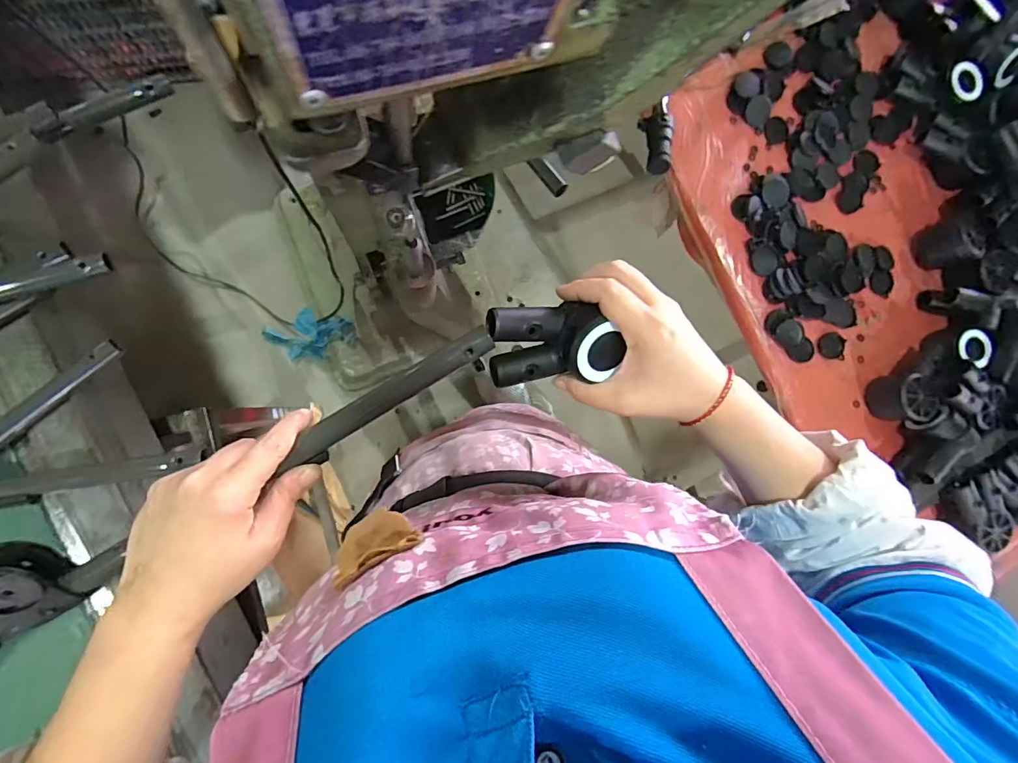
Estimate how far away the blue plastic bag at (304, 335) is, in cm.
121.1
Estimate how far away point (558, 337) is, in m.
0.309
